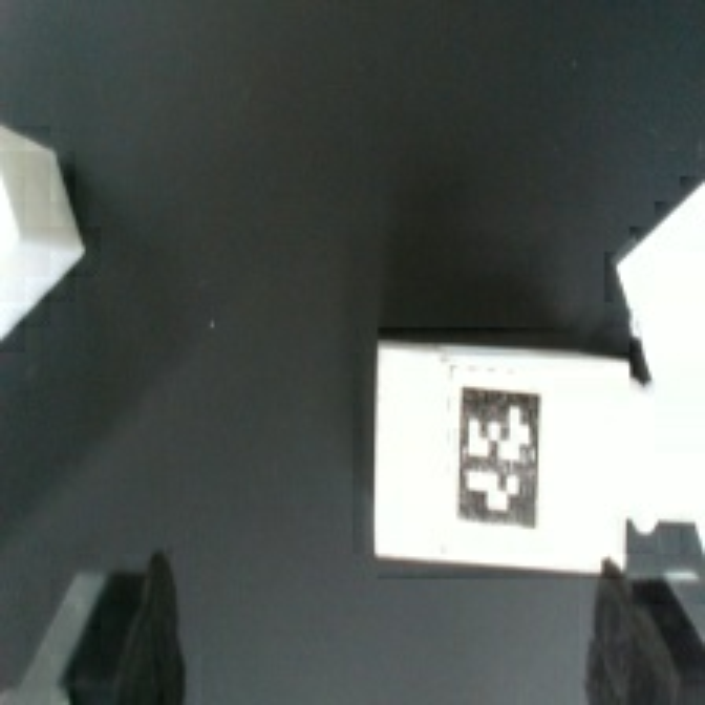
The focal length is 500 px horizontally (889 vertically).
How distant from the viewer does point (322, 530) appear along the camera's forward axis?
0.159 m

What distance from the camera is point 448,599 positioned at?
0.158 m

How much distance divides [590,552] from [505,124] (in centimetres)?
7.6

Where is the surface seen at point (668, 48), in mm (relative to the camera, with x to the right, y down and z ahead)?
(96, -52, 154)

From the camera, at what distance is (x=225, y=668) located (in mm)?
161

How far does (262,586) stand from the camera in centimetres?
16.0

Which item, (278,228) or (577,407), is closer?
(577,407)

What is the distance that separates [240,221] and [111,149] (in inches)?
1.69

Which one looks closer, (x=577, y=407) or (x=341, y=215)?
(x=577, y=407)

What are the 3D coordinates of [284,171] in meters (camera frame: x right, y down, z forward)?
(-0.023, -0.031, 0.158)

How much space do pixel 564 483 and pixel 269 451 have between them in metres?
0.087

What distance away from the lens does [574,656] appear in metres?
0.157

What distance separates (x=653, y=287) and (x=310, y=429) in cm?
11.0

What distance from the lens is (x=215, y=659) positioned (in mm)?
161

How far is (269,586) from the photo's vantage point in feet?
0.525

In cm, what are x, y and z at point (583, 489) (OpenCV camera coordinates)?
(5.7, 2.0, 12.6)

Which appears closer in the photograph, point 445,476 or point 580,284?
point 445,476

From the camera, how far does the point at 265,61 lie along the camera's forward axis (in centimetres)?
15.7

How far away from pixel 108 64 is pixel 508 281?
0.132 metres

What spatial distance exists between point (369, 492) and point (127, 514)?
0.078m

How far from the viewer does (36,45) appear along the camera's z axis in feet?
0.521
